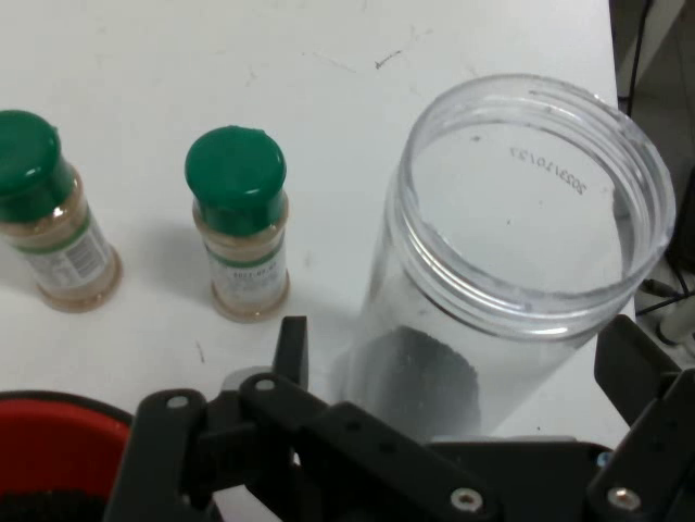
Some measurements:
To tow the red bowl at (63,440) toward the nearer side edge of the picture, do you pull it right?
No
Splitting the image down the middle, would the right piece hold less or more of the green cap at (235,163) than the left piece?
Less
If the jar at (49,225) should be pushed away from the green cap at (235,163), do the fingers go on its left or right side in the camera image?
Right
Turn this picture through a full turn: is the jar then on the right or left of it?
Left
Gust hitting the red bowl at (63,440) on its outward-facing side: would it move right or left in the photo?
Right
